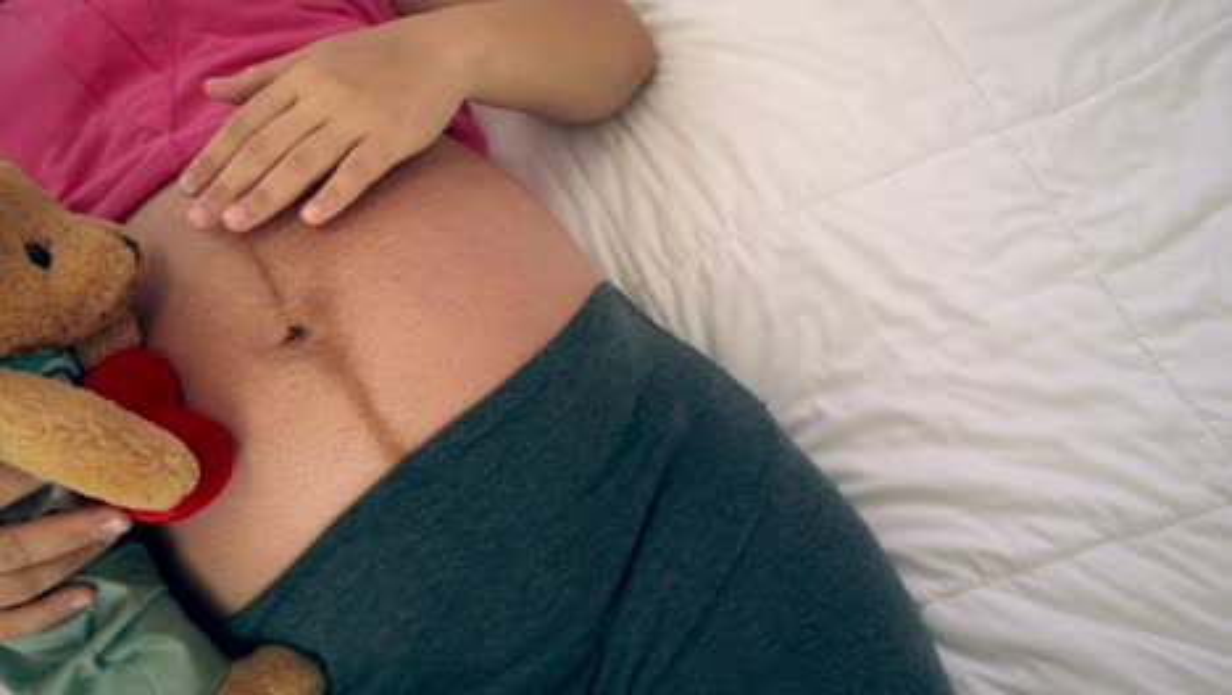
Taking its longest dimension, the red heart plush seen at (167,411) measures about 0.090 m.
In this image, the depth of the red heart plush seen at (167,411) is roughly 0.679 m.
